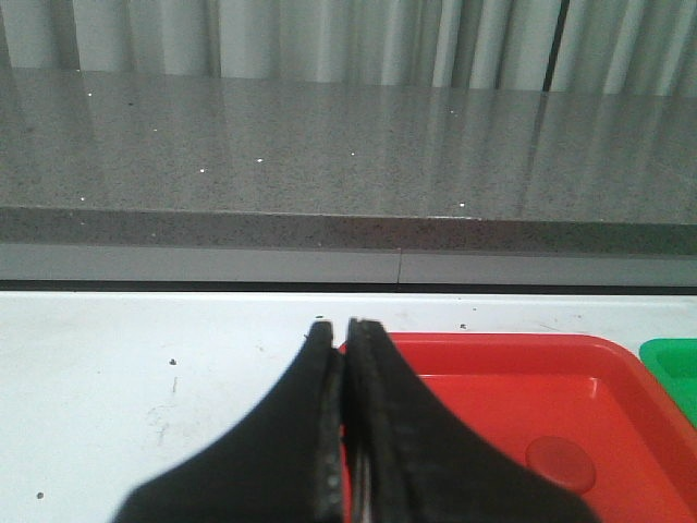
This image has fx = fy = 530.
> How far apart, point to point, are point (386, 350) and point (396, 435) in cm?
approximately 3.1 centimetres
> Point (655, 64) from point (624, 22), distance in cm?
approximately 13.5 centimetres
> Which would the camera see as farther away: point (159, 241) or point (655, 64)?
point (655, 64)
> From the camera's point of view, which is nearer: point (608, 95) or point (386, 350)?
point (386, 350)
